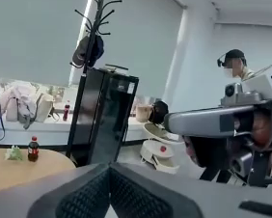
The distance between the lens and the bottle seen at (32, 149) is 0.70 m.
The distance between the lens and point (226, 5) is 2.34 m.
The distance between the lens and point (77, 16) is 1.34 m.
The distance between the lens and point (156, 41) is 2.21 m.
